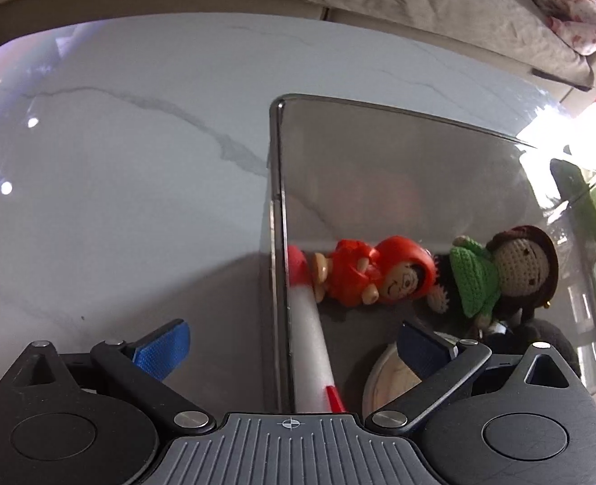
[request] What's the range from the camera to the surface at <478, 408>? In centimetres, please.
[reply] I'd say 6.2 centimetres.
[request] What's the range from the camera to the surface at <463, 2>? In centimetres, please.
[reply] I'd say 71.6 centimetres.
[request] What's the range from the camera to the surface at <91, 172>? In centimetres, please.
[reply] I'd say 27.3 centimetres.
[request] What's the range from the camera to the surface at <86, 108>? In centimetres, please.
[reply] I'd say 30.4 centimetres.
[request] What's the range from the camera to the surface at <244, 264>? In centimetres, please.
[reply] I'd say 26.8 centimetres.
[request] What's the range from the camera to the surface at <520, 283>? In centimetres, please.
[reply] I'd say 23.8 centimetres.
